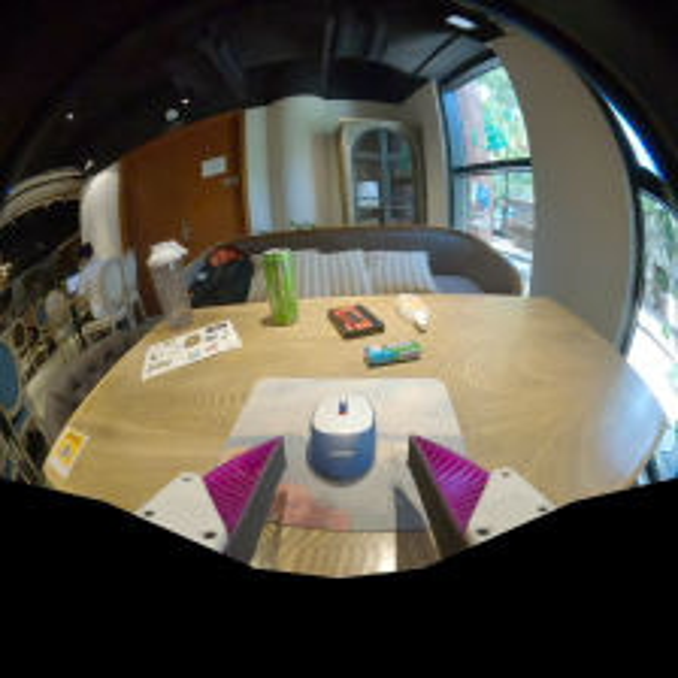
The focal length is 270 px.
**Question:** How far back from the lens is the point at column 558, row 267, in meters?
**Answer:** 0.918

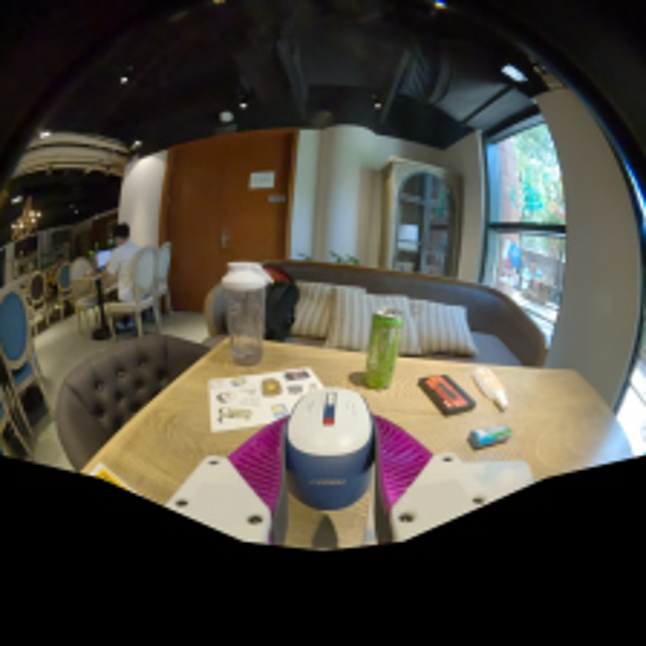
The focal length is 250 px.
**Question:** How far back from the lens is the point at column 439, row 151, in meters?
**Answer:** 2.505

